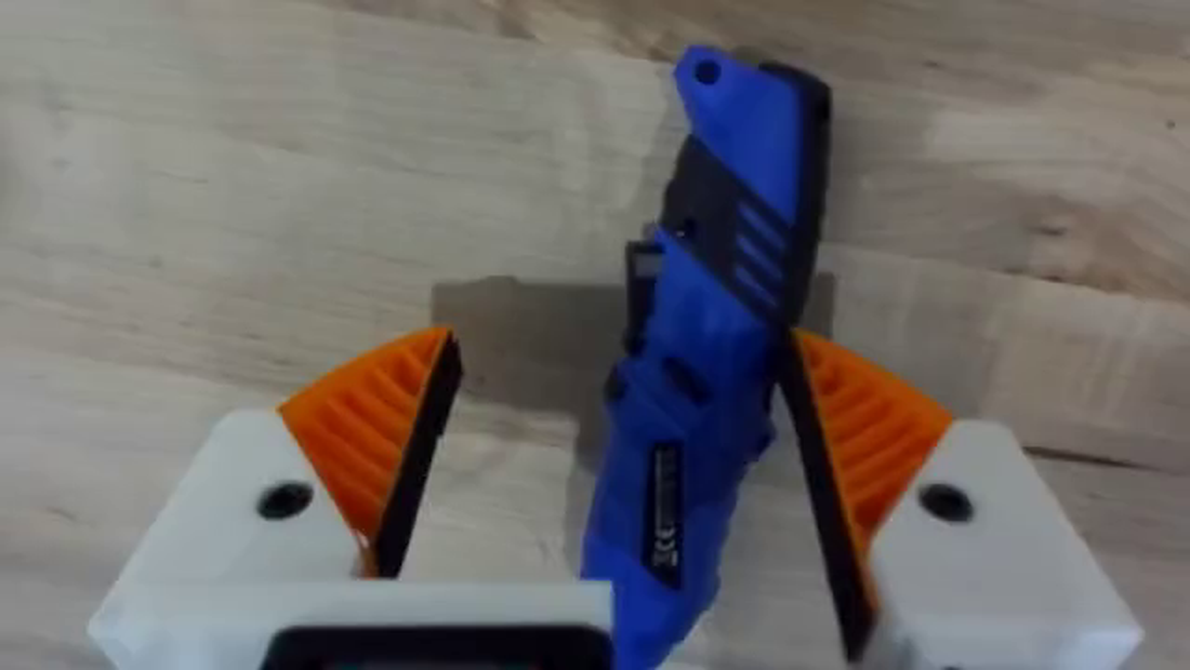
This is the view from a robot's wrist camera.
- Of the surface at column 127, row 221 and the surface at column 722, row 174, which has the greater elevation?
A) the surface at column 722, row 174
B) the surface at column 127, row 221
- A)
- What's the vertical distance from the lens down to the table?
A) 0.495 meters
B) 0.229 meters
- B)
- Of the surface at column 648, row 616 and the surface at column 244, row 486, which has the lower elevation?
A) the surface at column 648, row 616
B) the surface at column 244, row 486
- A)
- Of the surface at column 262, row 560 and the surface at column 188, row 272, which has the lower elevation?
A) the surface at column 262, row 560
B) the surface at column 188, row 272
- B)
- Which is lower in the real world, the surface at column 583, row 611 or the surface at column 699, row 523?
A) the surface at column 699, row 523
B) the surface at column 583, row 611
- A)
